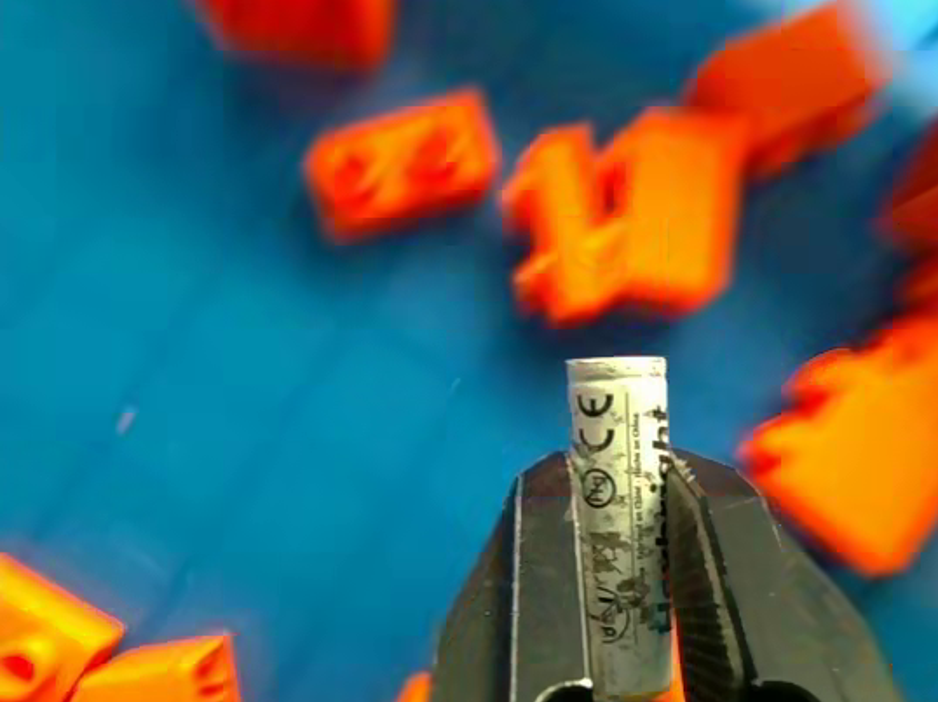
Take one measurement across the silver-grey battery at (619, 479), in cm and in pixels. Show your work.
Physical size ≈ 4.7 cm
Opposite edges: (617, 357), (624, 700)
Size in the image = √((624 − 617)² + (700 − 357)²) = 343 px
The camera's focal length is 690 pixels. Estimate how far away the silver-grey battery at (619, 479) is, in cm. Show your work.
Distance from the camera = focal length × physical size ÷ size in the image = 690 × 4.7 ÷ 343 = 9.5 cm
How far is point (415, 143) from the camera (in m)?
0.133
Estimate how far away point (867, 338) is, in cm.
15.0
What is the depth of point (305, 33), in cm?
13.4
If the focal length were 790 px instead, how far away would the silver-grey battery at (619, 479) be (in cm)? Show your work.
Distance from the camera = focal length × physical size ÷ size in the image = 790 × 4.7 ÷ 343 = 10.8 cm
